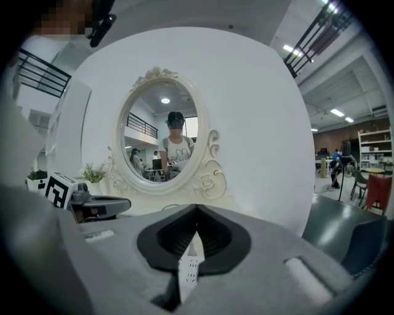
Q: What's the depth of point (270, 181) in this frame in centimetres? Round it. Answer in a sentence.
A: The distance between the lens and point (270, 181) is 40 cm.
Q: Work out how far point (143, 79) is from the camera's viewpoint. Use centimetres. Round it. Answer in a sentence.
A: The distance between the lens and point (143, 79) is 41 cm.
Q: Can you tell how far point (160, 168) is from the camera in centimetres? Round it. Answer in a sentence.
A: By my estimate, point (160, 168) is 45 cm from the camera.
